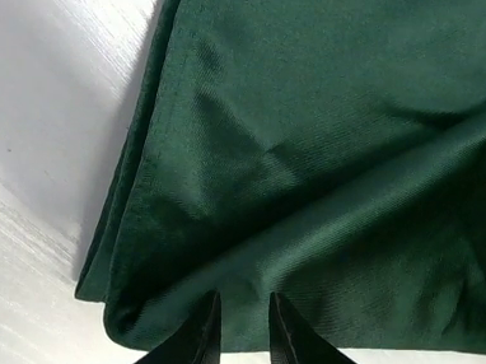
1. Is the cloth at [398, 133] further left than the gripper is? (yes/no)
No.
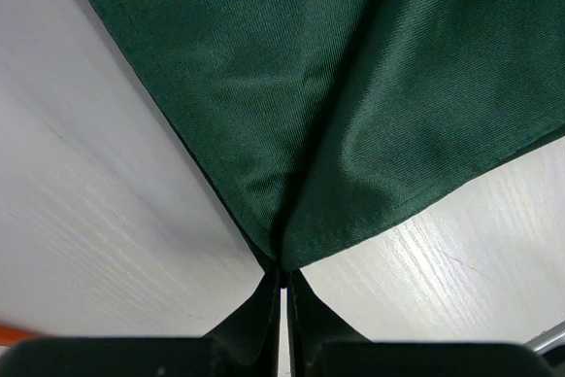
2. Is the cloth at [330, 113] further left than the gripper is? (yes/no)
No.
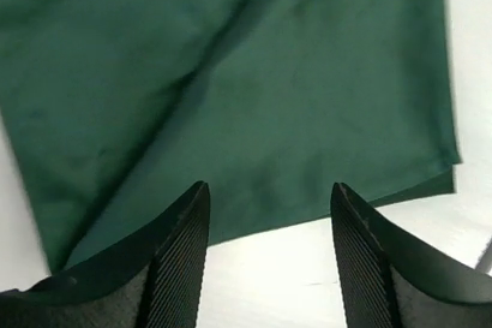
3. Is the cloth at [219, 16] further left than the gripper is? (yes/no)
Yes.
